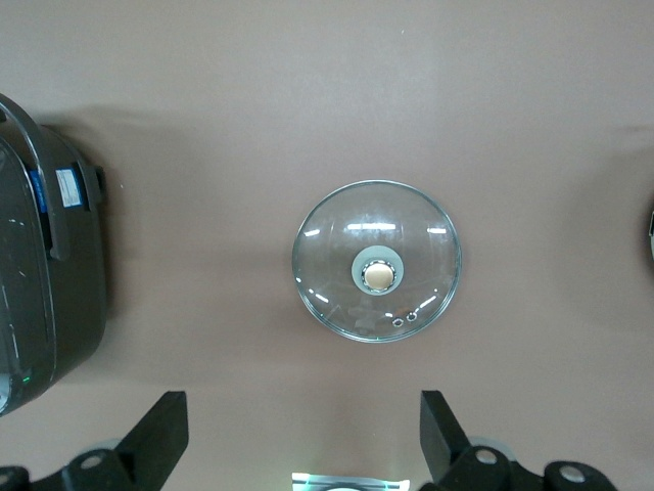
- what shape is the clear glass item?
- It's round.
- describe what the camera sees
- A clear glass lid sits on a plain beige-grey surface, with a black appliance partly in view at the left and dark gripper fingers at the bottom.
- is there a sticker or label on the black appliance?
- Yes, there's a blue and white one near its handle.
- The cooker at pixel (47, 277) is how far from the camera?
- The distance between the lens and the cooker at pixel (47, 277) is 439 millimeters.
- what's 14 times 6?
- It's 84.
- What's the distance between the lid at pixel (377, 259) and the cooker at pixel (47, 277)?
- The cooker at pixel (47, 277) lies at a distance from the lid at pixel (377, 259) of about 399 millimeters.
